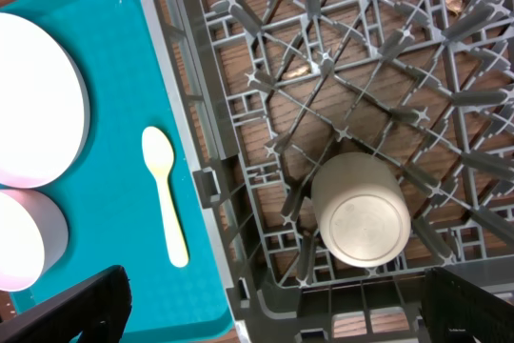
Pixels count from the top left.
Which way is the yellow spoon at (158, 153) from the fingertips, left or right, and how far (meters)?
Roughly 0.125 meters to the left for the yellow spoon at (158, 153).

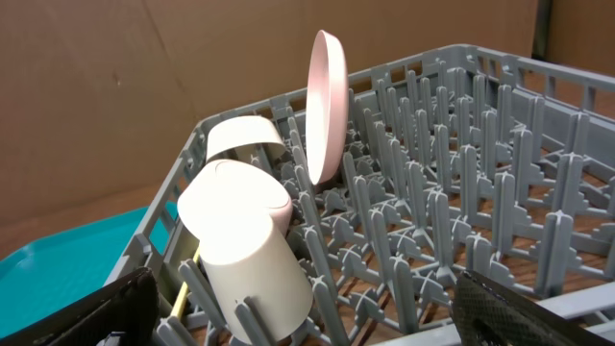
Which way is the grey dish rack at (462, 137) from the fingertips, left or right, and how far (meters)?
Roughly 0.215 meters to the right for the grey dish rack at (462, 137).

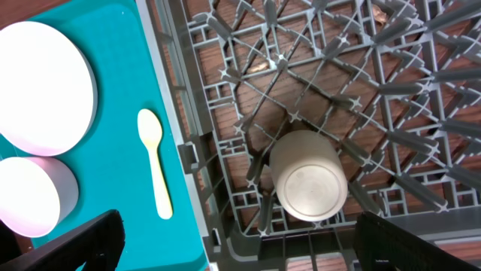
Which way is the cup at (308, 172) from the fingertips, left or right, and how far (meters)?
Roughly 0.056 meters to the right for the cup at (308, 172).

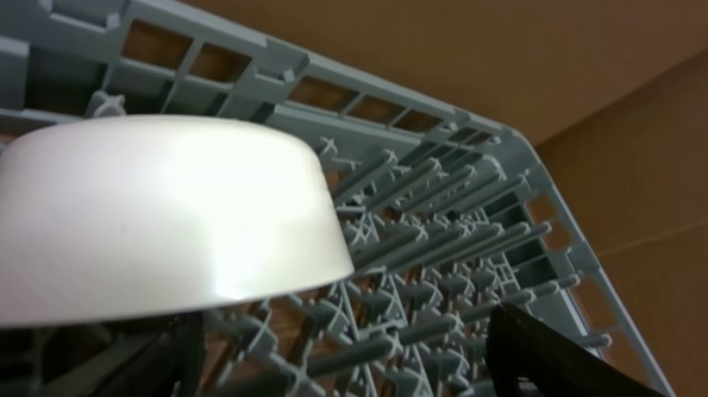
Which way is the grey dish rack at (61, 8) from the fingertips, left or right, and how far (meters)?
Roughly 0.117 meters to the left for the grey dish rack at (61, 8).

